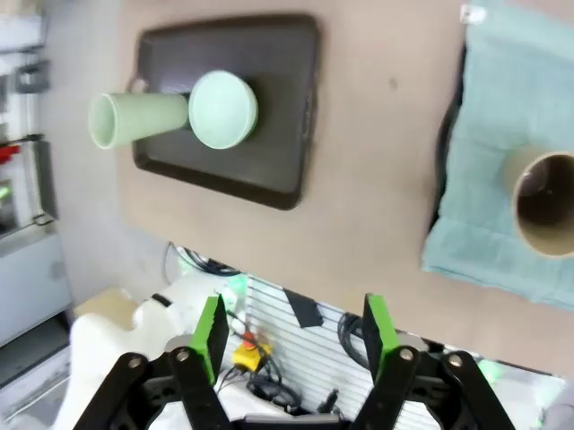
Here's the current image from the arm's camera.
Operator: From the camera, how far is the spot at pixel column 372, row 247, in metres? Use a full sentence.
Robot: Along the camera's viewing axis, the spot at pixel column 372, row 247 is 0.464 meters out.
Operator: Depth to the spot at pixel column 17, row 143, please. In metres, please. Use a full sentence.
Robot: The distance between the lens and the spot at pixel column 17, row 143 is 2.890 meters.
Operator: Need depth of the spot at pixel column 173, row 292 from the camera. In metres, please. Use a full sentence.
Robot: The spot at pixel column 173, row 292 sits 0.734 meters from the camera.
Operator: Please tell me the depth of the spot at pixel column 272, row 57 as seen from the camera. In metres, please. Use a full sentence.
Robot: The spot at pixel column 272, row 57 appears at a camera distance of 0.436 meters.
